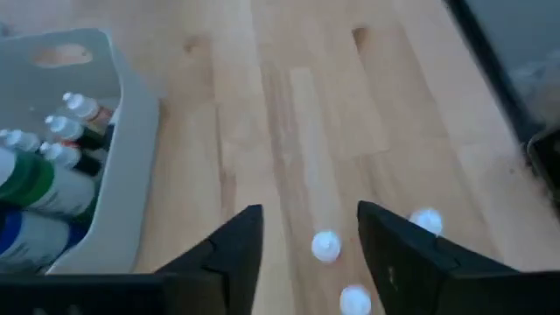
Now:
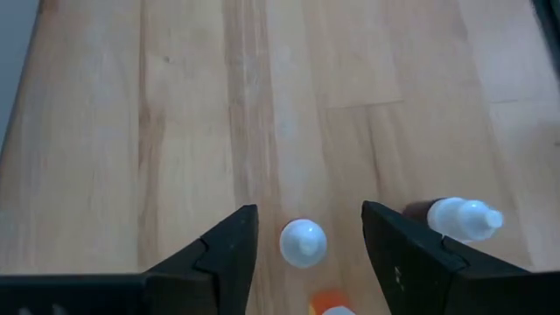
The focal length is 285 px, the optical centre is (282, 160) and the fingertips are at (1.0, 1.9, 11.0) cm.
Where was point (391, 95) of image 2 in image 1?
[382, 147]
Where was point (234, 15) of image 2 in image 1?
[272, 103]
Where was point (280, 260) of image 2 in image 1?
[315, 263]
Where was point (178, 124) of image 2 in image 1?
[244, 181]
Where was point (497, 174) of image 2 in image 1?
[468, 197]
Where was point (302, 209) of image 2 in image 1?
[325, 227]
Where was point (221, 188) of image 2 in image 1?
[274, 220]
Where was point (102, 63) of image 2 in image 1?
[195, 148]
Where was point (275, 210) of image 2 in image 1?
[309, 231]
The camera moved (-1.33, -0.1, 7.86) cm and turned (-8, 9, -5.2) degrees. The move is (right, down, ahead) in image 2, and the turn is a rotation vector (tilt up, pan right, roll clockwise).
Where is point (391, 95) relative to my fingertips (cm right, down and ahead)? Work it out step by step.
Same point in image 1: (382, 147)
Lens distortion: small
Without the rotation = (382, 147) rotated by (8, -9, 5.2) degrees = (337, 115)
Parallax in x = 337 - 391 = -54 px
Pixels from centre = 337 - 282 = 55 px
Depth = (focal length × move right - pixels from centre × move ahead) / parallax = (285 × (-1.33) - 55 × 7.86) / (-54) = (-379.05 - 432.3) / (-54) = -811.35 / (-54) = 15.0 cm
Right of the camera = (x - centre x) × depth / focal length = (391 - 282) × 15.0 / 285 = 5.7 cm
Down from the camera = (y - centre y) × depth / focal length = (95 - 160) × 15.0 / 285 = -3.4 cm
From the fingertips = (right, down, depth) - fingertips = (5.7, -3.4, 15.0) - (1.0, 1.9, 11.0) = (4.7, -5.3, 4.0) cm
If I closed now, would that point be between the fingertips? no
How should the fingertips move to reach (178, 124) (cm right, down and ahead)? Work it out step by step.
Same point in image 1: (244, 181)
Lens distortion: small, but the point shifts too little to triangulate reliably
Depth ≈ 15.1 cm
Right of the camera = (x - centre x) × depth / focal length = (178 - 282) × 15.1 / 285 = -5.5 cm
Down from the camera = (y - centre y) × depth / focal length = (124 - 160) × 15.1 / 285 = -1.9 cm
From the fingertips = (right, down, depth) - fingertips = (-5.5, -1.9, 15.1) - (1.0, 1.9, 11.0) = (-6.5, -3.8, 4.1) cm
If I closed now, would that point be between the fingertips? no
